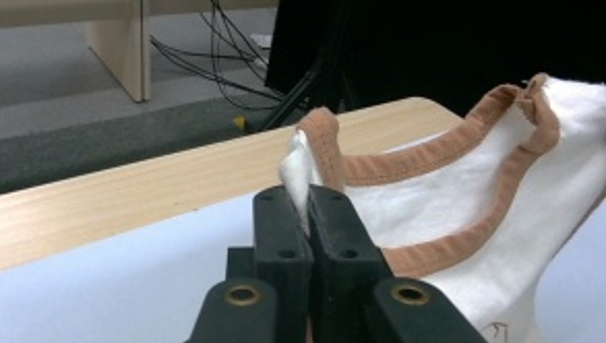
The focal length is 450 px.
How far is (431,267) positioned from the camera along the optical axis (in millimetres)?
162

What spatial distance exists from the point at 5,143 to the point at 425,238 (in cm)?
156.4

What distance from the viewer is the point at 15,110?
4.960 feet

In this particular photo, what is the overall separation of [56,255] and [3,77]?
1765 mm

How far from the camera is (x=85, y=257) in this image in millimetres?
283

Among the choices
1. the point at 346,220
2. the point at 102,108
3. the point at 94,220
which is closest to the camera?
the point at 346,220

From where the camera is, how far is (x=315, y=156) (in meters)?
0.118

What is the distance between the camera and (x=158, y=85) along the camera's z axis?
184.2cm

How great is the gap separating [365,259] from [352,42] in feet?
4.539

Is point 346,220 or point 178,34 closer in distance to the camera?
point 346,220

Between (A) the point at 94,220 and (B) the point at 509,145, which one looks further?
(A) the point at 94,220

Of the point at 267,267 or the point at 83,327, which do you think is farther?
the point at 83,327

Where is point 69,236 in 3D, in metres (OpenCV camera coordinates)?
(-0.175, 0.049, 0.319)

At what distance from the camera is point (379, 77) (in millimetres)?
1373

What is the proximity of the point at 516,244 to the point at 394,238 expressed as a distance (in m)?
0.059

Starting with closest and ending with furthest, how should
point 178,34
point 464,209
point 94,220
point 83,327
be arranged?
point 464,209, point 83,327, point 94,220, point 178,34

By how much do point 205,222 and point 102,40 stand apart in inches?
70.14

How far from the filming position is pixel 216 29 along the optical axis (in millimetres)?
2301

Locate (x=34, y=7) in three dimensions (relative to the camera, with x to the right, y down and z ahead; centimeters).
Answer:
(-81.7, -50.1, 130.8)

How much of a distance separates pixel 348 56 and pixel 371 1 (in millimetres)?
173

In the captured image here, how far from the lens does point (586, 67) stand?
3.019 ft

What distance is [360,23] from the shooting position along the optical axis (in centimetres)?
136.3

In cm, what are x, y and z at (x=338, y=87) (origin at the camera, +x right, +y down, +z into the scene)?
(11.0, -27.0, 149.0)
